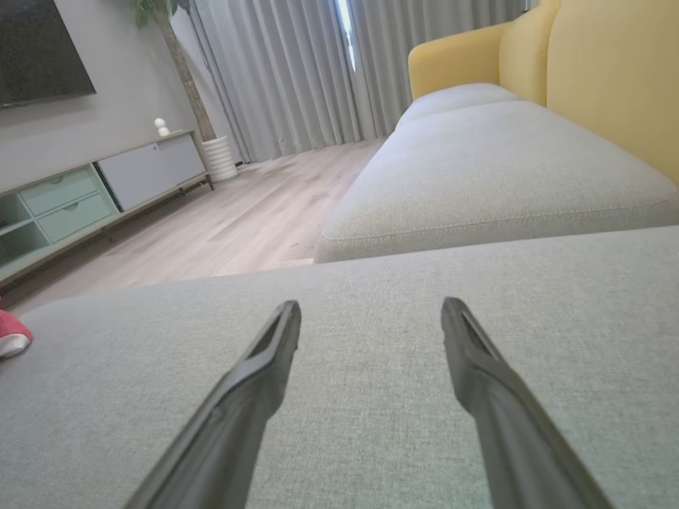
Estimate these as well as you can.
Query: For the surface at (x=427, y=436) and the low TV cabinet located at (x=55, y=205), whose distance to the camera is larger?
A: the surface at (x=427, y=436)
B: the low TV cabinet located at (x=55, y=205)
Result: B
Query: Is it more than 800 millimetres from the camera to the wooden floor located at (x=245, y=226)?
A: Yes
B: No
Result: A
Query: Check whether the distance from the camera to the surface at (x=420, y=470) is below 63 millimetres.
A: Yes
B: No
Result: B
Query: The surface at (x=275, y=207) farther than the surface at (x=624, y=481) by?
A: 4365 millimetres
B: 9522 millimetres
C: 2001 millimetres
Result: C
